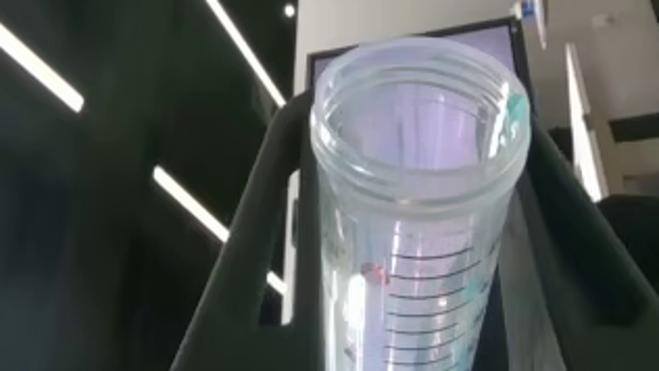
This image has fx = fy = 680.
range to the surface at <203, 78> (feet): 18.0
measured distance the surface at <84, 278> to the surface at <28, 53> (feet): 4.6
the surface at <574, 21> distance to camera (feet): 11.9
farther one between the surface at <149, 9> and the surface at <84, 278>: surface at <149, 9>
lens-to-surface at <407, 26> distance (feet): 12.8
